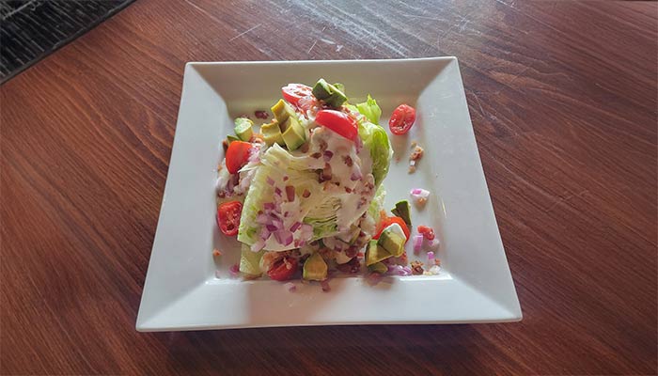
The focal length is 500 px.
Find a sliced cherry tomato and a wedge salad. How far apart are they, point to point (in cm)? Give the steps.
Sliced cherry tomato: pixel (337, 122), depth ≈ 35.6 cm
Wedge salad: pixel (311, 188), depth ≈ 37.7 cm
Gap in the image plane ≈ 5.0 cm
Depth gap = 37.7 - 35.6 = 2.1 cm
Distance = √(gap in the image plane² + depth gap²) = √(5.0² + 2.1²) = 5.4 cm
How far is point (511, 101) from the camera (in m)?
0.501
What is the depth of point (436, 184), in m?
0.431
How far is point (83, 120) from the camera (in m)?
0.496
